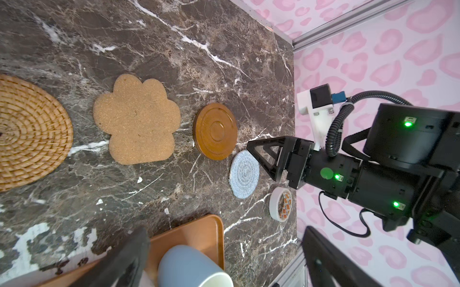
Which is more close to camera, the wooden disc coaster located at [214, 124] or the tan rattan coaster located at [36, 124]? The closer one is the tan rattan coaster.
